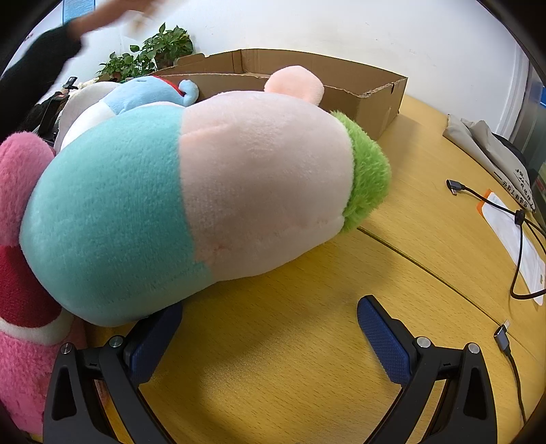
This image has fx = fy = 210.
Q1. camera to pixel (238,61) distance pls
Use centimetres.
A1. 42.5 cm

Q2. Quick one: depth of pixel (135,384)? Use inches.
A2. 1.9 in

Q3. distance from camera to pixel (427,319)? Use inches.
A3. 3.9 in

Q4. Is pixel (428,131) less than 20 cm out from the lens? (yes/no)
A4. no

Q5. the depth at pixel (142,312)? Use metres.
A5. 0.072 m

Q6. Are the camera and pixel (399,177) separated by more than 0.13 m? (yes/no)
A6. yes

